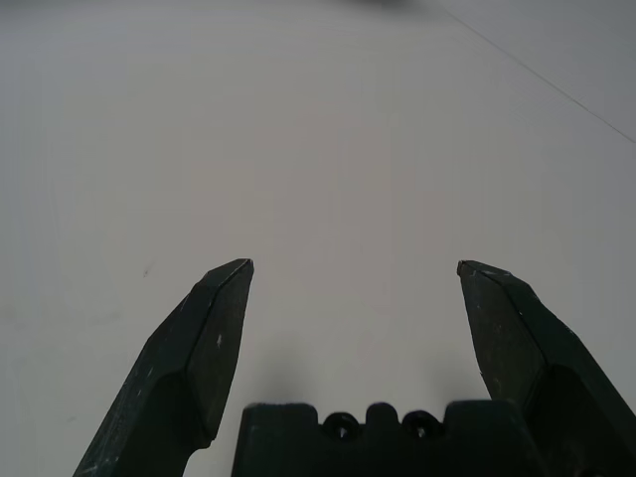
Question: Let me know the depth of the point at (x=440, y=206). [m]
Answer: About 0.244 m.

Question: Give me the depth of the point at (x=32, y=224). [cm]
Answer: About 17.7 cm.

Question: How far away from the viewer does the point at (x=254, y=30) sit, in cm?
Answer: About 33.0 cm.

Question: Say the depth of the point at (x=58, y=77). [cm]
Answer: About 24.4 cm.

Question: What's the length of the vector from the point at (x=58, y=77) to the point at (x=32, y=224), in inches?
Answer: About 4.7 in.

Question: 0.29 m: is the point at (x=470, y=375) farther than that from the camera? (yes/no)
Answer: No.

